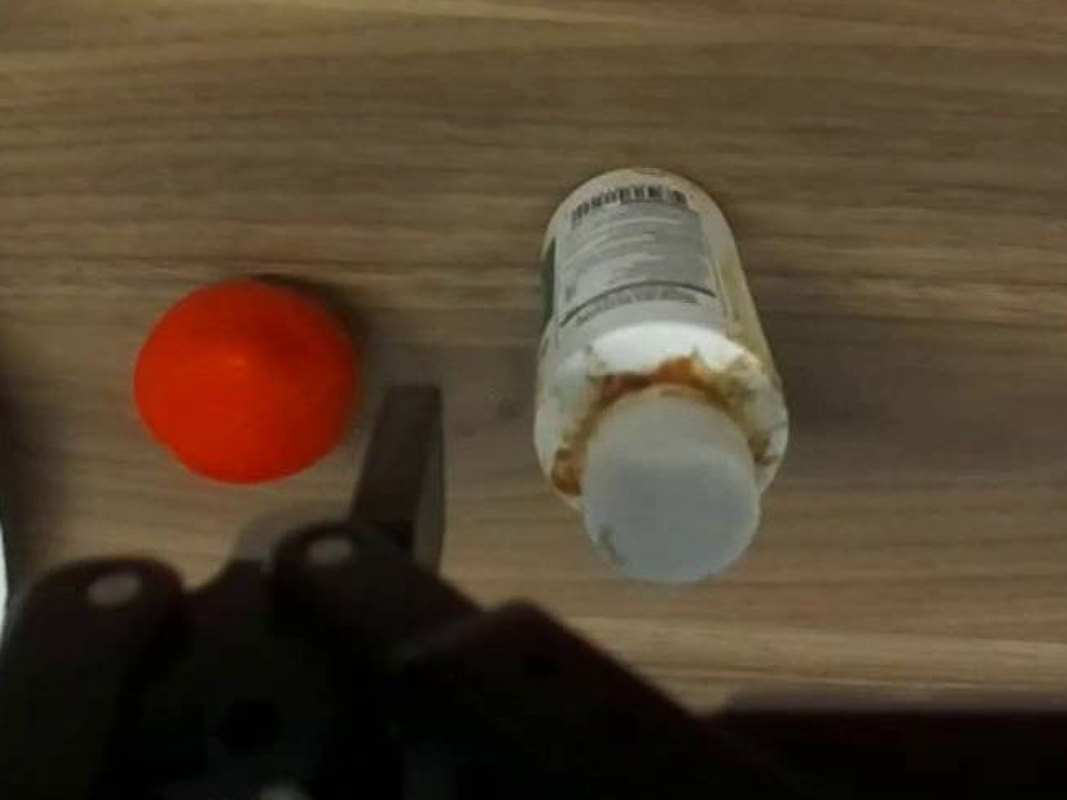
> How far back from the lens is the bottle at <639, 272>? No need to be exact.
roughly 207mm
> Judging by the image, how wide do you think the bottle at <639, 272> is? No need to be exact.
roughly 40mm
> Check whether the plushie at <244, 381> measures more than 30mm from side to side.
yes
